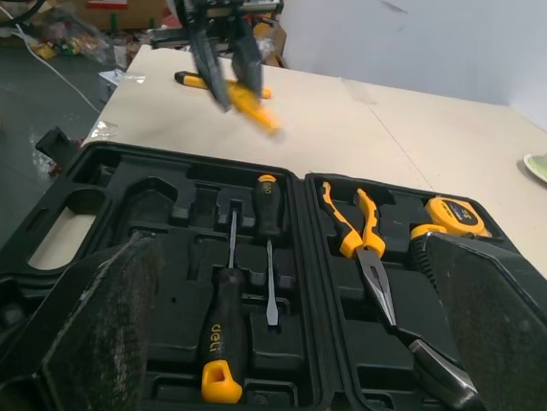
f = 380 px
what depth is the tape measure at (448, 216) at
Tell me briefly.
Answer: About 0.338 meters.
Give me the depth of point (143, 199). Tell me briefly.
Answer: Approximately 0.300 meters.
Distance between the tape measure at (448, 216) and point (392, 308) please
Answer in a sentence.
Answer: I get 0.140 meters.
Say the depth of point (204, 311). Tell me briefly.
Answer: About 0.220 meters from the camera.
How far from the camera would you say point (96, 365) is? Tell me briefly.
Answer: Looks like 0.061 meters.
Calculate the distance from point (24, 265) to point (133, 135). Answer in a sentence.
Answer: That's roughly 0.220 meters.
Answer this for the image: point (392, 308) closer to the camera than point (56, 157)?
Answer: Yep
